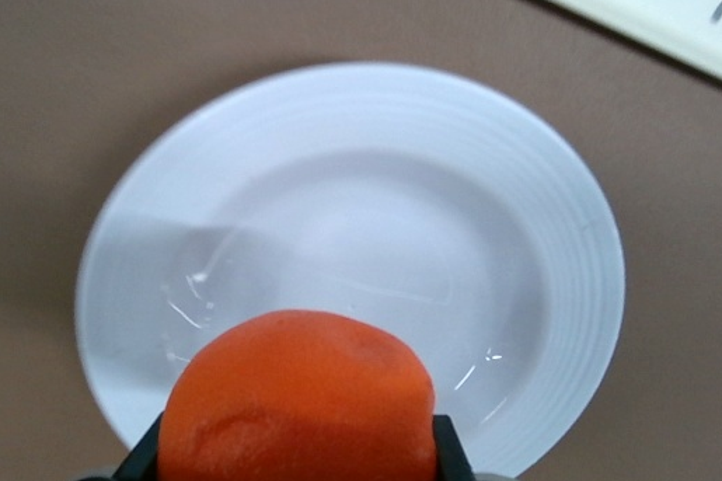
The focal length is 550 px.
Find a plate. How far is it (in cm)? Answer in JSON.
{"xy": [396, 198], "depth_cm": 21.7}
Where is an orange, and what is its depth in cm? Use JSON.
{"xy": [296, 446], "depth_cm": 12.0}
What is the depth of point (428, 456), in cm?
12.8
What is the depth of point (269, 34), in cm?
19.8
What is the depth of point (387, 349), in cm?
14.0
